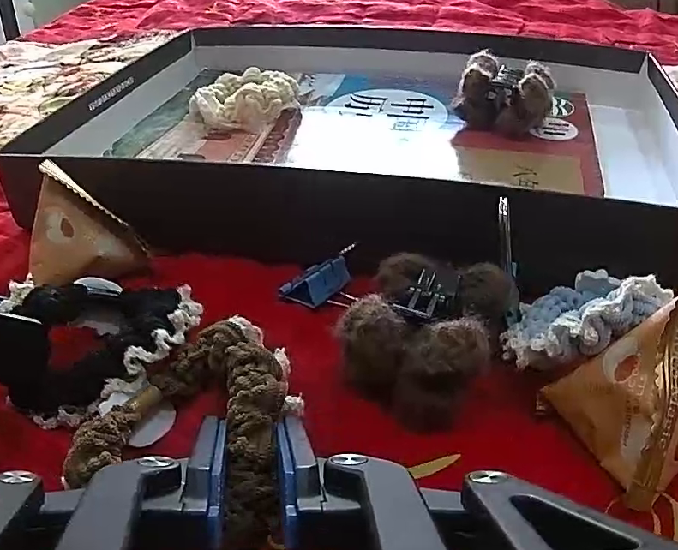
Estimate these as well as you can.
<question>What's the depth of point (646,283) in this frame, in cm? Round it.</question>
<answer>17 centimetres</answer>
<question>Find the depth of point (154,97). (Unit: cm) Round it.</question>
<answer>39 centimetres</answer>
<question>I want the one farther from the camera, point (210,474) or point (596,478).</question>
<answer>point (596,478)</answer>
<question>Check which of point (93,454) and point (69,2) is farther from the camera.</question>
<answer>point (69,2)</answer>
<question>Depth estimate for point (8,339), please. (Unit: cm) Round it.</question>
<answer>16 centimetres</answer>
